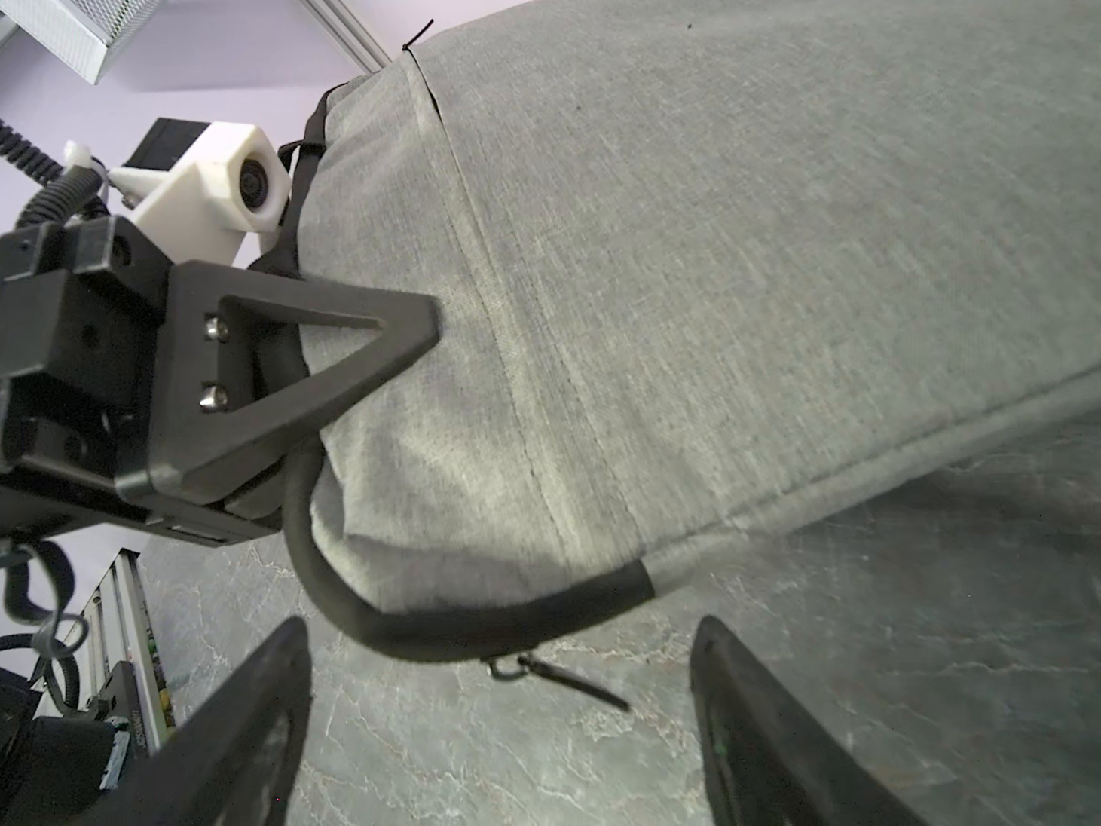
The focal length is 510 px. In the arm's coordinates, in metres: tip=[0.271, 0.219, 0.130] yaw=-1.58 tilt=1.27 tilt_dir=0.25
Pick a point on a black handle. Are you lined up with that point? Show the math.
Black handle: at (473, 627)
Going straight down, the gripper lands at: (496, 654)
Offset right in the picture ≈ -0.004 m
Offset up in the picture ≈ 0.005 m
Picture right, in the arm's axes = (cos(yaw), sin(yaw)) = (cos(-1.58), sin(-1.58)) = (-0.009, -1.000)
Picture up, in the arm's axes = (-sin(yaw), cos(yaw)) = (1.000, -0.009)
Move = offset right · picture right + offset up · picture up = -0.004 · (-0.009, -1.000) + 0.005 · (1.000, -0.009) = (0.005, 0.004) m
Target = tip + move = (0.271, 0.219) + (0.005, 0.004) = (0.276, 0.223) m
Distance to move = √(0.005² + 0.004²) = 0.006 m
Lined up (within 0.02 m)? 0.006 < 0.02, so yes
